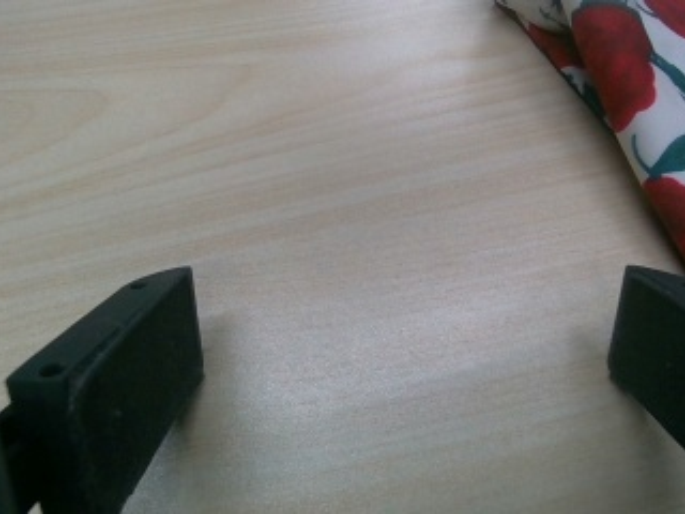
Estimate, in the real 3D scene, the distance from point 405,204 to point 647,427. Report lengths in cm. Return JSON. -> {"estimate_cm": 7.0}
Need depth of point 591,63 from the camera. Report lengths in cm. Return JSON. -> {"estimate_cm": 11.5}
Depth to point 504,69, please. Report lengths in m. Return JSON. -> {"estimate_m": 0.139}
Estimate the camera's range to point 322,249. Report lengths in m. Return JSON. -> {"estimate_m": 0.110}
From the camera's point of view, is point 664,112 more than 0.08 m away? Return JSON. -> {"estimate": true}
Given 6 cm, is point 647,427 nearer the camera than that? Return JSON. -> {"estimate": false}
